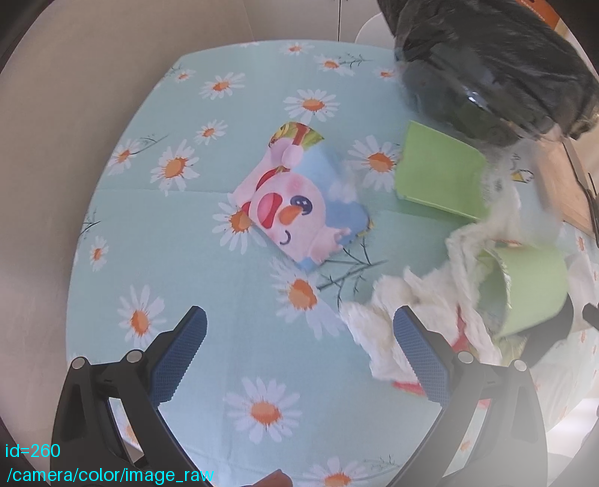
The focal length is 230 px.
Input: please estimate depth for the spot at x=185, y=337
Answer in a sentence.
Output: It's roughly 0.084 metres from the lens.
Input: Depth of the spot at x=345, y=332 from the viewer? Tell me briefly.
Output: Maybe 0.155 metres.
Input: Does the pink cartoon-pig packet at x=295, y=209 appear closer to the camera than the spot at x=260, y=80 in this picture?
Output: Yes
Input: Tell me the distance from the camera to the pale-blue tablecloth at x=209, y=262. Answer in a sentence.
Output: The depth is 0.175 metres.
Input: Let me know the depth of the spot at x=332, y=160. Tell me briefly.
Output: Approximately 0.149 metres.
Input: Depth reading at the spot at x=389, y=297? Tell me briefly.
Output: 0.129 metres or so.
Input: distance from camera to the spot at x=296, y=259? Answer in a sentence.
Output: I'd estimate 0.162 metres.
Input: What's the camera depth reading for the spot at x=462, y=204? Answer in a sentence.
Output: It's about 0.152 metres away.
